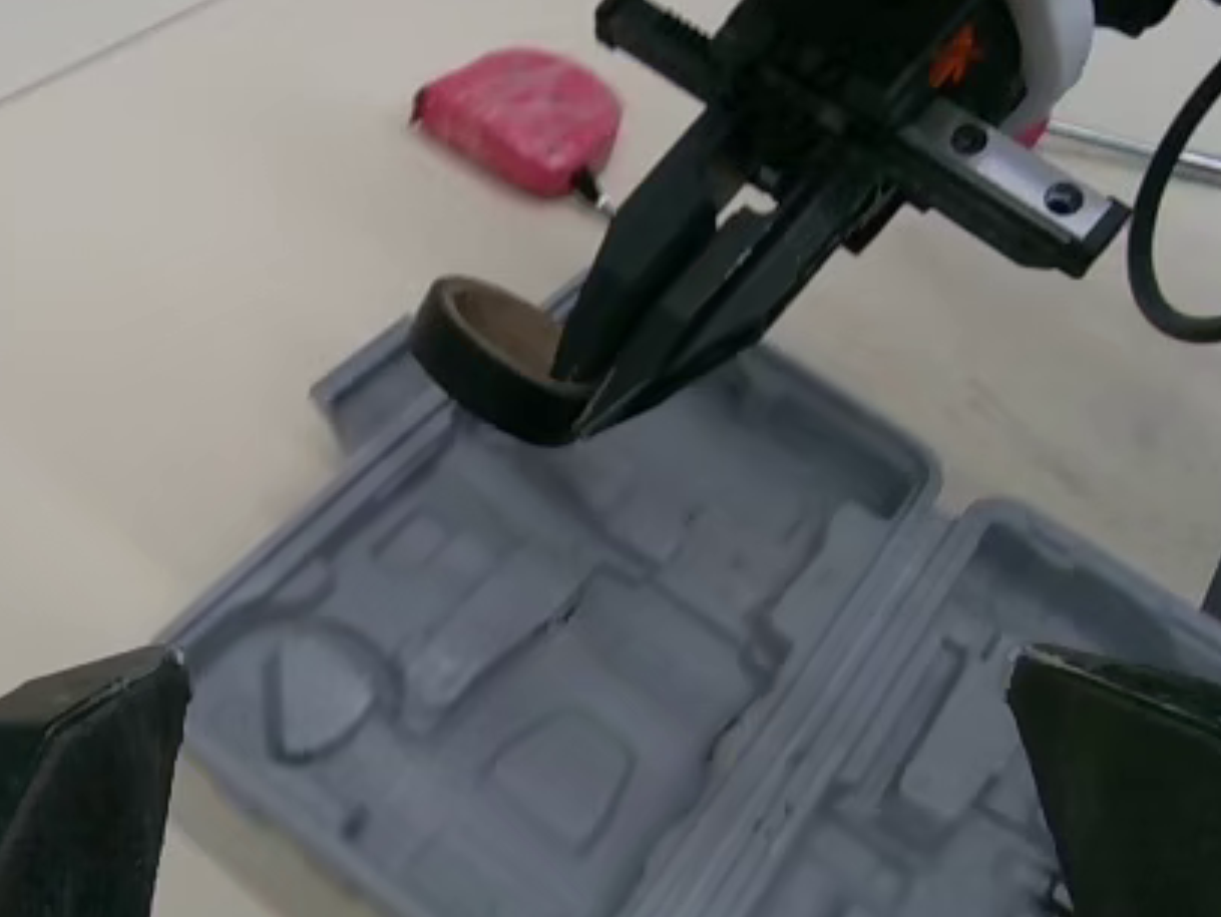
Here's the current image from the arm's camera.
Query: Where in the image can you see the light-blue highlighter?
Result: Not in this picture.
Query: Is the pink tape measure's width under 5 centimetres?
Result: Nope.
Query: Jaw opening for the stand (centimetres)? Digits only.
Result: Not visible.
